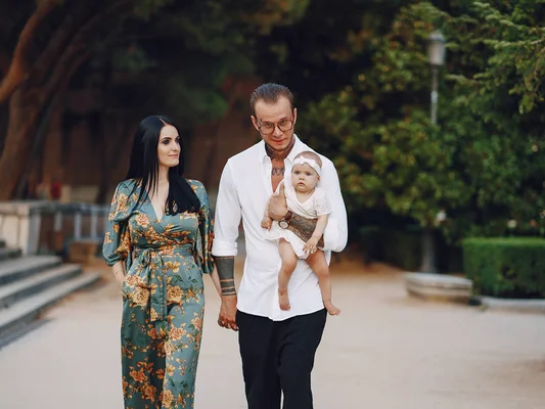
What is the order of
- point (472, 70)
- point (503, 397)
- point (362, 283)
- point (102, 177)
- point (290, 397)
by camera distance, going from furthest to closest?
point (102, 177)
point (362, 283)
point (472, 70)
point (503, 397)
point (290, 397)

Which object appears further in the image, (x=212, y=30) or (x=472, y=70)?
(x=212, y=30)

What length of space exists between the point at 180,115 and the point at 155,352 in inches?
1014

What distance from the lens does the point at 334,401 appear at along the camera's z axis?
8.15m

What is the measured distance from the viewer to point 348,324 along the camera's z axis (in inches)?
530

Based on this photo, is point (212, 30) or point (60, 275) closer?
point (60, 275)

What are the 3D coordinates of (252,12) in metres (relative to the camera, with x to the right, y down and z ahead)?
(-0.43, -4.03, 22.83)

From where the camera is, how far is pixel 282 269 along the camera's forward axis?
5230mm

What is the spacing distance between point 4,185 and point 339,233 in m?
17.7

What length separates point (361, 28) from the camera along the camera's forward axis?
2459cm

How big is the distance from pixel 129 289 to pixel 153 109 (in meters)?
25.9

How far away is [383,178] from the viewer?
71.9 ft

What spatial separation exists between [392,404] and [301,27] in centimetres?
1839

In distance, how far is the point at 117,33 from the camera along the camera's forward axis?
74.8ft

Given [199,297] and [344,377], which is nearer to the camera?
[199,297]

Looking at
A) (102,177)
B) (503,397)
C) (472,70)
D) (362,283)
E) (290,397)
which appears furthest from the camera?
(102,177)

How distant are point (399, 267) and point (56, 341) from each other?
13.5 meters

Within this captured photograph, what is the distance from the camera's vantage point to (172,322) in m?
5.87

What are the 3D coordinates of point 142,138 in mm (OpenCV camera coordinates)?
(-720, -366, 6017)

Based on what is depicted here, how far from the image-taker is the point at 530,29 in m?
8.71

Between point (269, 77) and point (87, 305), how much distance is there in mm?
12544

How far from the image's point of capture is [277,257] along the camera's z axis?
5.32 meters

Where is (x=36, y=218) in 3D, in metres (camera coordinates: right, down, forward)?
(-4.47, 0.26, 20.52)
